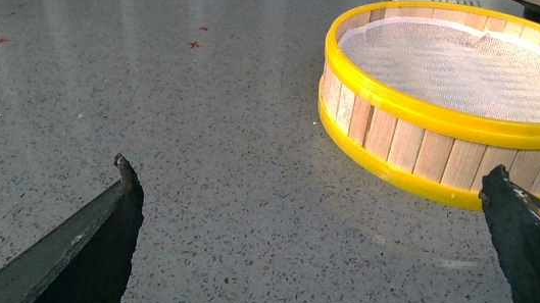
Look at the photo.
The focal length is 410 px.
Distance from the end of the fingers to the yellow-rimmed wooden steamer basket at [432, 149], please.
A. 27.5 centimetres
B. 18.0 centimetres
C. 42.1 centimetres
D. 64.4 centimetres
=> B
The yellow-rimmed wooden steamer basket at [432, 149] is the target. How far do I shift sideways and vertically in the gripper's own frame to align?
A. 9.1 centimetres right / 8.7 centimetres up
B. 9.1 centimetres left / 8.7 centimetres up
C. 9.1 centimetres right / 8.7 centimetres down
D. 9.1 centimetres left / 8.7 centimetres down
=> C
